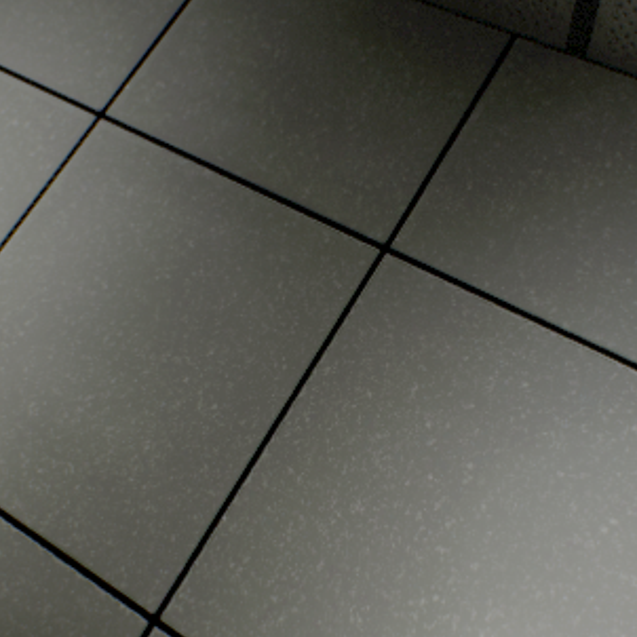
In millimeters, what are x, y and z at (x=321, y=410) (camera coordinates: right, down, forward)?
(11, 217, 1542)

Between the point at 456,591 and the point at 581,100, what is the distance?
1241mm

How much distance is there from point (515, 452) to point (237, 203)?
94 centimetres

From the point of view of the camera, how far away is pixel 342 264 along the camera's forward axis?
66.0 inches

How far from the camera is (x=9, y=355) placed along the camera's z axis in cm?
175

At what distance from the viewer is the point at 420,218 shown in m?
1.69

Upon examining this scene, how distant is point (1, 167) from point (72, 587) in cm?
117

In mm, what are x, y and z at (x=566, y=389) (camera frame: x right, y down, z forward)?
(552, 161, 1458)

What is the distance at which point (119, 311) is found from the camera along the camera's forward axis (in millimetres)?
1739

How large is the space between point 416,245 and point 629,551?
2.75ft

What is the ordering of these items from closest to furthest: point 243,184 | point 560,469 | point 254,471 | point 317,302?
point 560,469, point 254,471, point 317,302, point 243,184

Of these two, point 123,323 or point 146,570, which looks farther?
point 123,323

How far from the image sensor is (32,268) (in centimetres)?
183

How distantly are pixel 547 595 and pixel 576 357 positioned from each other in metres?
0.52

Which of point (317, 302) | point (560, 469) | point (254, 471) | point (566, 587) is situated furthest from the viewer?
point (317, 302)

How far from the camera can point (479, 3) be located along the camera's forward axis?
180 cm

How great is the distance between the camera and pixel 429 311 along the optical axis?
5.21 feet

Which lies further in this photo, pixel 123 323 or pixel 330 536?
pixel 123 323

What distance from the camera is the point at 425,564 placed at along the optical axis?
137cm

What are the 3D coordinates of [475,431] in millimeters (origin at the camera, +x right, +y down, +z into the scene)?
(350, 254, 1458)

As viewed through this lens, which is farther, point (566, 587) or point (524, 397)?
point (524, 397)

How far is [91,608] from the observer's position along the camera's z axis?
1.46m

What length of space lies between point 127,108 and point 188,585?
51.3 inches
